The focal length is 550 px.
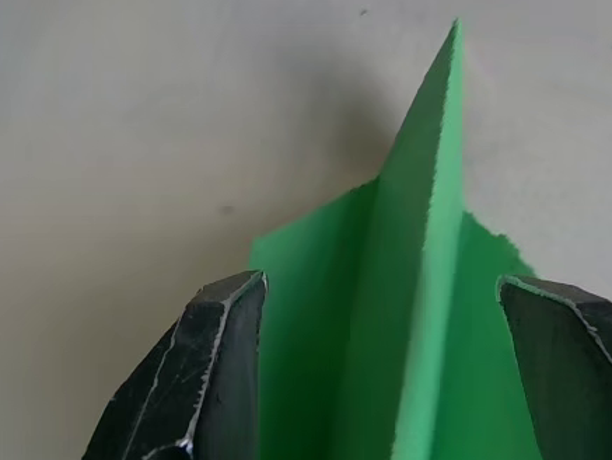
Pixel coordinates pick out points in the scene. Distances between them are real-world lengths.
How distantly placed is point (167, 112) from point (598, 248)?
145 millimetres

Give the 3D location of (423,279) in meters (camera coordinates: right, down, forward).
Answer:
(0.026, 0.011, 0.118)

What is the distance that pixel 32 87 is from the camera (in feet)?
0.59

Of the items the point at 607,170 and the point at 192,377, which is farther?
the point at 607,170

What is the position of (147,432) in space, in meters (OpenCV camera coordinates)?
(-0.017, 0.022, 0.062)

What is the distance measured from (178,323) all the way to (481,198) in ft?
0.39

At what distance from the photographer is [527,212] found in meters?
0.17

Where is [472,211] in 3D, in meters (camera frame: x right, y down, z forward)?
(0.051, -0.006, 0.166)

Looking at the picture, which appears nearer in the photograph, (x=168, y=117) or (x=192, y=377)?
(x=192, y=377)

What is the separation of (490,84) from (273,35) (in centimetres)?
7.9

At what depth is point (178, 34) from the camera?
191 millimetres

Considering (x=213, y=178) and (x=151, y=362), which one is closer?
(x=151, y=362)

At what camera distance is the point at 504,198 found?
0.17 meters

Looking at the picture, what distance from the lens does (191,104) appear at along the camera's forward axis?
0.18m

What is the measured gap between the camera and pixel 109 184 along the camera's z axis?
16.9cm

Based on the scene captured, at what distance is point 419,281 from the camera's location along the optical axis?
11.8 centimetres

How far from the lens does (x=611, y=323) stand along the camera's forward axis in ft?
0.23

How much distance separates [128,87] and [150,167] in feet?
0.10

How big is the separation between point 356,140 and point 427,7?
6.7 cm

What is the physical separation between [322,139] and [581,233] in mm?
89

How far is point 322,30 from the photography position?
7.76 inches
